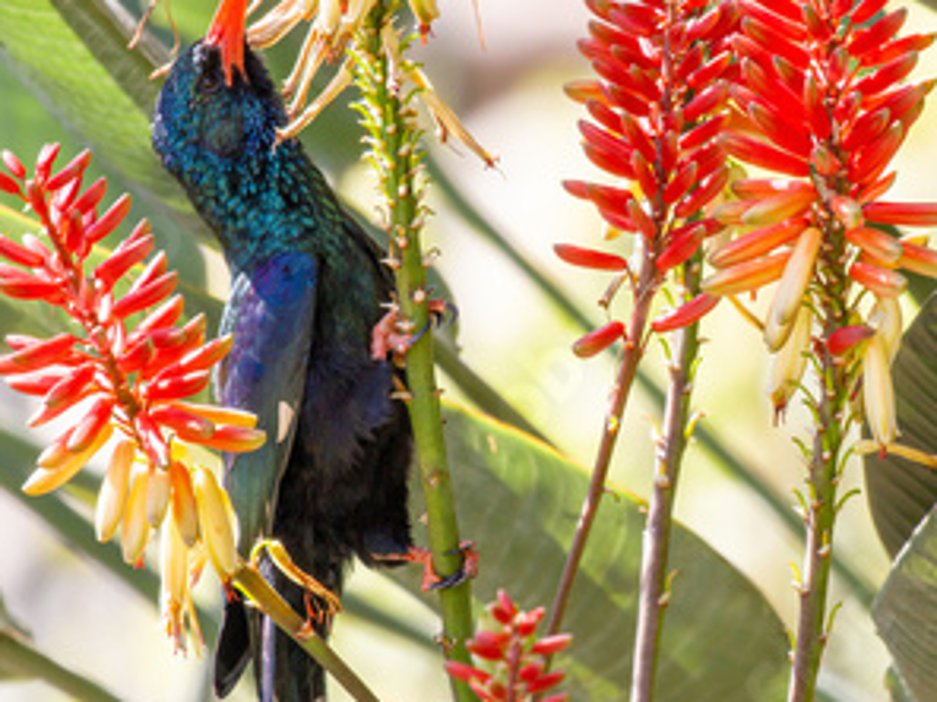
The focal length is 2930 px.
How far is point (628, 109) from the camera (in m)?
0.940
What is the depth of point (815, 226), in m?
0.934
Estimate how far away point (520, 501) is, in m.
1.380
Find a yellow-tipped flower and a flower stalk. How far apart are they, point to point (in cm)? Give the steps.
Yellow-tipped flower: at (121, 381), depth ≈ 95.2 cm
Flower stalk: at (647, 675), depth ≈ 94.4 cm
Offset in the image plane ≈ 19.5 cm
Depth offset = 95.2 - 94.4 = 0.8 cm
Straight-line distance = sqrt(offset in the image plane^2 + depth offset^2) = sqrt(19.5^2 + 0.8^2) = 19.5 cm
